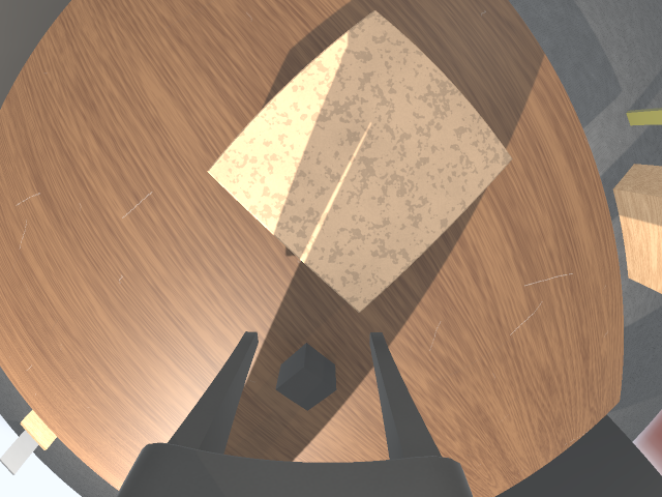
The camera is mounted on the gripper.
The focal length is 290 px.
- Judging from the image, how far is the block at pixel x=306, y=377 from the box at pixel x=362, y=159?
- about 12.5 centimeters
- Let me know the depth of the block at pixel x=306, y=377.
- about 16.1 centimeters
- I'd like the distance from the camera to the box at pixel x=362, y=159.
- about 11.4 centimeters
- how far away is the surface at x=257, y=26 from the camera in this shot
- about 13.4 centimeters
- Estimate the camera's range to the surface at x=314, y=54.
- about 14.1 centimeters
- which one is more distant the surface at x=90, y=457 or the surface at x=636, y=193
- the surface at x=636, y=193
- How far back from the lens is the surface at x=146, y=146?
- about 15.1 centimeters
